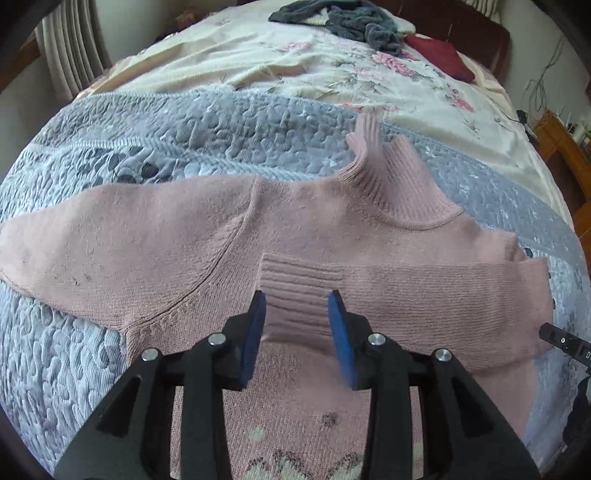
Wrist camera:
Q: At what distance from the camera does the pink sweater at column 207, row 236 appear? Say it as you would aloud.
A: Seven inches
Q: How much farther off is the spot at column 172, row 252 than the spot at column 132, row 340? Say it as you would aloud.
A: Two inches
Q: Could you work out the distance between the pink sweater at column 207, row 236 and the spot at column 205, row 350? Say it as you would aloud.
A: Five inches
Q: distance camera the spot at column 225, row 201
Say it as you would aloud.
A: Eight inches
